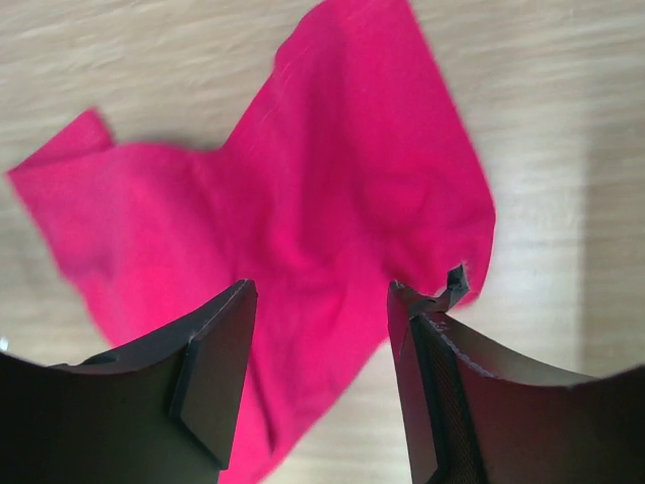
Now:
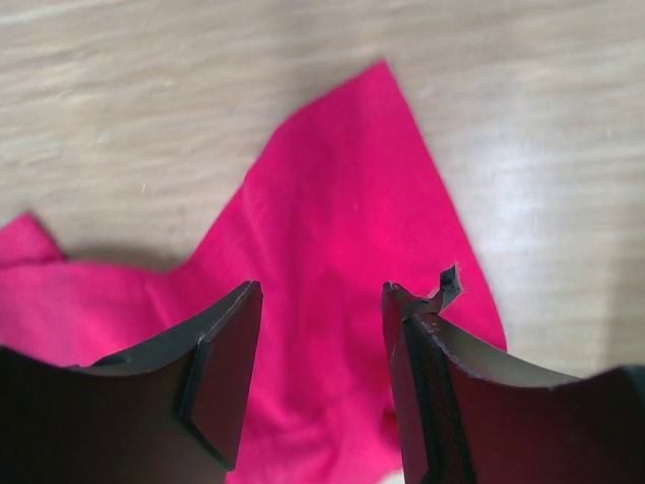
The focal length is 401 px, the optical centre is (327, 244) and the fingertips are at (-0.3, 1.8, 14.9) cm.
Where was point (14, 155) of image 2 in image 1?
[87, 60]
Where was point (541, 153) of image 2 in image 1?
[522, 34]
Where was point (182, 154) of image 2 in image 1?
[223, 51]
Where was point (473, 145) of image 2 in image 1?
[465, 30]
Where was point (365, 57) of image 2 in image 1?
out of view
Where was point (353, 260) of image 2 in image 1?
[364, 135]
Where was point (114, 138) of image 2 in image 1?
[171, 40]
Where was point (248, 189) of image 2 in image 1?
[276, 78]
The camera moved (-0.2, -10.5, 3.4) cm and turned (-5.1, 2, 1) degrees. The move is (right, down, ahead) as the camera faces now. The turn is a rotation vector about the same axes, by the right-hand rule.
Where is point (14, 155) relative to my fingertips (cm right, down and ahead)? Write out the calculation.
Same point in image 1: (87, 60)
Lens distortion: small
Without the rotation = (87, 60) rotated by (5.1, -2, -1) degrees = (52, 15)
Disparity in y = 15 - 155 = -140 px
Pixels from centre = 15 - 244 = -229 px
Depth = (focal length × move down - pixels from centre × move ahead) / disparity = (401 × (-10.5) - (-229) × 3.4) / (-140) = (-4210.5 - (-778.6)) / (-140) = -3431.9 / (-140) = 24.5 cm
Right of the camera ≈ -19.4 cm
Down from the camera ≈ -5.5 cm
From the fingertips = (right, down, depth) - fingertips = (-19.4, -5.5, 24.5) - (-0.3, 1.8, 14.9) = (-19.1, -7.3, 9.6) cm
Between the fingers? no
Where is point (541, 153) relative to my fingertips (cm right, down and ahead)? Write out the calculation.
Same point in image 1: (522, 34)
Lens distortion: small
Without the rotation = (522, 34) rotated by (5.1, -2, -1) degrees = (511, -13)
Disparity in y = -13 - 153 = -166 px
Pixels from centre = -13 - 244 = -257 px
Depth = (focal length × move down - pixels from centre × move ahead) / disparity = (401 × (-10.5) - (-257) × 3.4) / (-166) = (-4210.5 - (-873.8)) / (-166) = -3336.7 / (-166) = 20.1 cm
Right of the camera ≈ 10.9 cm
Down from the camera ≈ -4.6 cm
From the fingertips = (right, down, depth) - fingertips = (10.9, -4.6, 20.1) - (-0.3, 1.8, 14.9) = (11.2, -6.4, 5.2) cm
Between the fingers? no
